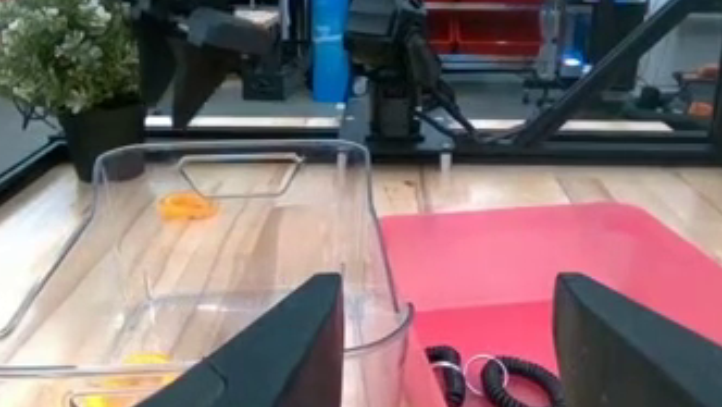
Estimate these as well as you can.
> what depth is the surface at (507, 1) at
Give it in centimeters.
349.3 centimeters, roughly.
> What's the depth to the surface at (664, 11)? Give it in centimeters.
The depth is 72.3 centimeters.
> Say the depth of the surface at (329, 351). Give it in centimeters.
Maybe 9.0 centimeters.
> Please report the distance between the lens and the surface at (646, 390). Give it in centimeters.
Estimated at 7.6 centimeters.
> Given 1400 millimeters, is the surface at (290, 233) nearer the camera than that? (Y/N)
Y
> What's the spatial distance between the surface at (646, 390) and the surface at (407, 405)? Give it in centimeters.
About 31.8 centimeters.
